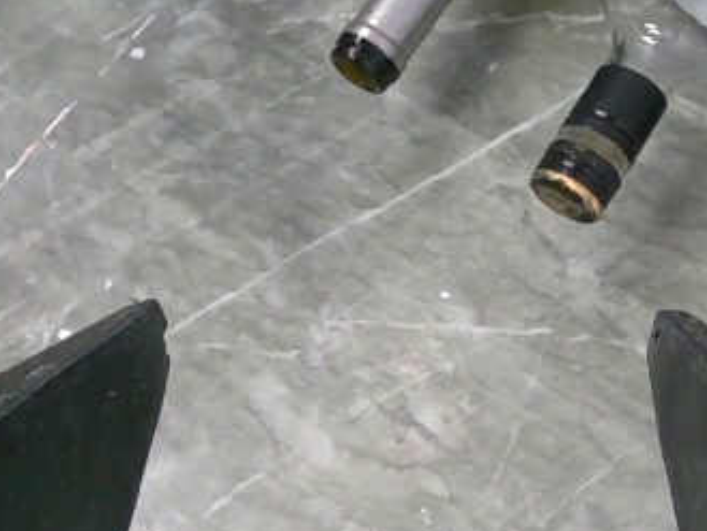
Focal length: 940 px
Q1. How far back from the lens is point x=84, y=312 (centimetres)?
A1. Roughly 43.3 cm from the viewpoint.

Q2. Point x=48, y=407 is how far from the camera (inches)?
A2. Looks like 4.4 in.

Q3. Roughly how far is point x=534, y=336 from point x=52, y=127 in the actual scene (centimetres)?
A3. Roughly 25.8 cm in a straight line.

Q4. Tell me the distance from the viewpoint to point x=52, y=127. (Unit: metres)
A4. I'd say 0.469 m.

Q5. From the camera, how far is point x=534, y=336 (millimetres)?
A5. That's 374 mm.

